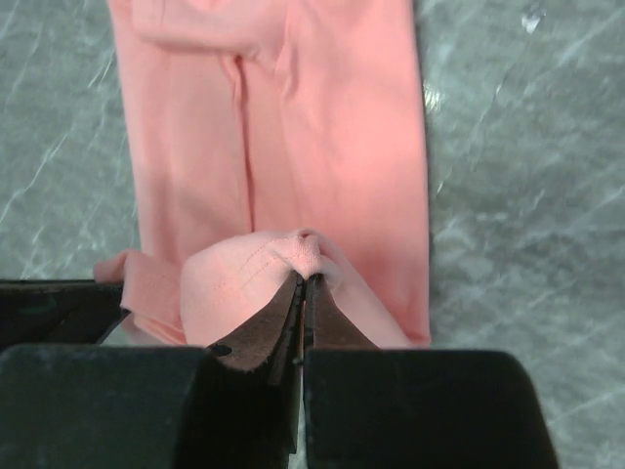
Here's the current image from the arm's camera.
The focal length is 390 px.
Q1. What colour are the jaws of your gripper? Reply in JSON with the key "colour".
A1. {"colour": "black"}

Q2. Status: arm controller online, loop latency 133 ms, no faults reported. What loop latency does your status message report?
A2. The reported loop latency is 133 ms.

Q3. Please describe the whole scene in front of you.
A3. My dark gripper is over a piece of pink fabric, with its tips at a raised, bunched-up fold. The fabric is partly folded and lies on a grey-green surface with pale, marble-like veins. Some light reflects off the surface.

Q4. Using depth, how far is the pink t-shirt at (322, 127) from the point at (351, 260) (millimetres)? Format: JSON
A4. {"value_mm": 92}

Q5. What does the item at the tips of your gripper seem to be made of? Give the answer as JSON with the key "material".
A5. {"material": "fabric"}

